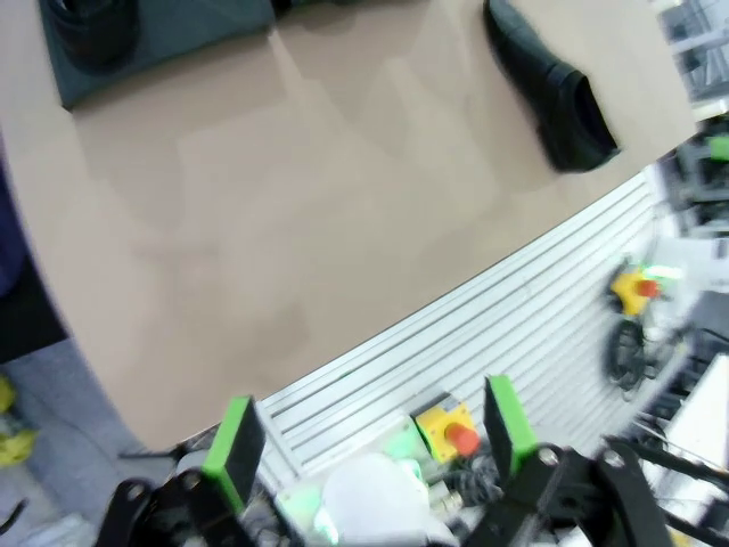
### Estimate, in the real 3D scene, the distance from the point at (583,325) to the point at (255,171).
68.2 centimetres

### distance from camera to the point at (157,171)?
35.8 centimetres

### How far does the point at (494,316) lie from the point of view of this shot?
66.9 centimetres

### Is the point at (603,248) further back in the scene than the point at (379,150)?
yep

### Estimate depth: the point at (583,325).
74.9 centimetres

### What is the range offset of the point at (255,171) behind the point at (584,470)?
30.5 centimetres

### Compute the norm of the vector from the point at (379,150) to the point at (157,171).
23.5 centimetres

